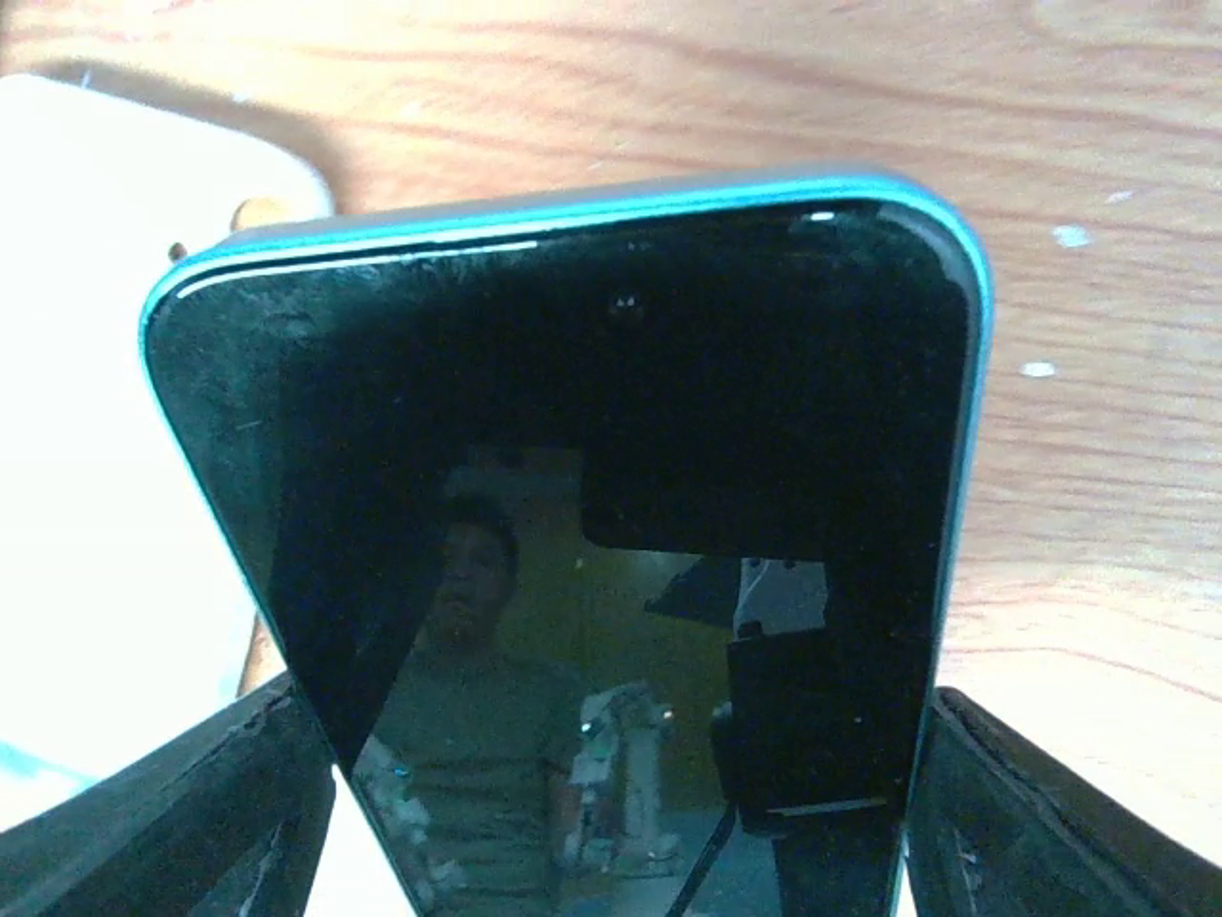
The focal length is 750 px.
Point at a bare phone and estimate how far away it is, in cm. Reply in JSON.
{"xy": [701, 386], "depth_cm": 6.3}
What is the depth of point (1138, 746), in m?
0.138
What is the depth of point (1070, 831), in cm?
6.2
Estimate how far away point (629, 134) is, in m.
0.138
